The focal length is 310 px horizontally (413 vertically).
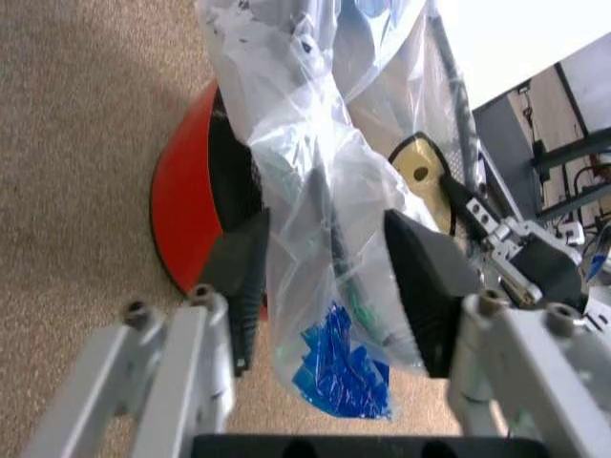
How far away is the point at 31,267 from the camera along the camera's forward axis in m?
0.272

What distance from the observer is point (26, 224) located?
0.274 metres

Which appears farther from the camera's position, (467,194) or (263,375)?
(263,375)

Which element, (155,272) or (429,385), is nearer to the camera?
(155,272)

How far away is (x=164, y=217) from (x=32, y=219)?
0.361 feet

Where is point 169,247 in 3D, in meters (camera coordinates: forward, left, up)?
(0.319, 0.137, -0.011)

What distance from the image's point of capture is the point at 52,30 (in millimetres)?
313

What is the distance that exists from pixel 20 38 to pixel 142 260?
0.192 meters

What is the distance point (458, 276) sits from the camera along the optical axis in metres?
0.097

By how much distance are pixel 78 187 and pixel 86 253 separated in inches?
1.98

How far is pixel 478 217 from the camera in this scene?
258mm

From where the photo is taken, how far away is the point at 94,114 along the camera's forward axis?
1.069ft

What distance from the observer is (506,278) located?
23.9 centimetres

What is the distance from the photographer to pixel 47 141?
0.966 ft

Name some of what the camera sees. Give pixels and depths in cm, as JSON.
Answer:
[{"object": "trash bin", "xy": [186, 218], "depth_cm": 27.8}]

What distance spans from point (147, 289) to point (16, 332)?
105 mm

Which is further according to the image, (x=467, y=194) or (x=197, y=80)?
(x=197, y=80)

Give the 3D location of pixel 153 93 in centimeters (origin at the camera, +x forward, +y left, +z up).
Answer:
(37.3, 18.1, 12.8)
